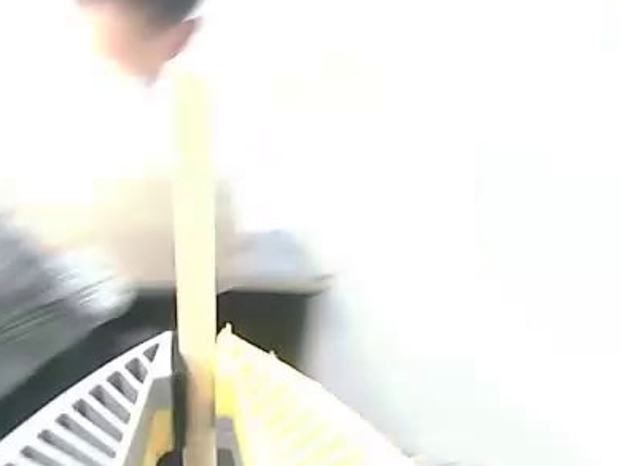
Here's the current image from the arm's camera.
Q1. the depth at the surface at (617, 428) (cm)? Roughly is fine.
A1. 101 centimeters

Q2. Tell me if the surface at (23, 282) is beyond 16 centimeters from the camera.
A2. yes

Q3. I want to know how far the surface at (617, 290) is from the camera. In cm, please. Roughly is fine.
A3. 101 centimeters

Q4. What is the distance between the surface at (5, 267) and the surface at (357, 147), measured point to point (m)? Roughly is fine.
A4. 1.13 meters

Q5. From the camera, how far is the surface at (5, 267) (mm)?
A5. 379 millimeters

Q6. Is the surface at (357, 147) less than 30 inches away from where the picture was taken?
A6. no

